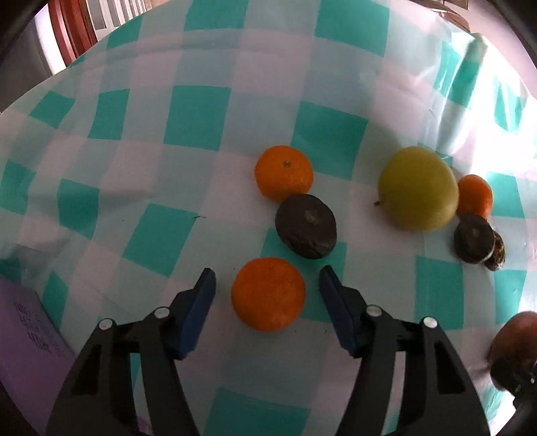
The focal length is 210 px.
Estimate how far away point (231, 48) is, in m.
0.098
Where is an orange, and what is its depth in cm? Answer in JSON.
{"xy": [284, 171], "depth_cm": 11.1}
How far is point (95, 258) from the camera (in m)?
0.113
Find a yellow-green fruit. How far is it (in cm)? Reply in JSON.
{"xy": [418, 189], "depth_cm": 9.3}
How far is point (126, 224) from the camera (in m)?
0.126
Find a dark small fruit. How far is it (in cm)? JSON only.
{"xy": [304, 221], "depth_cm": 9.9}
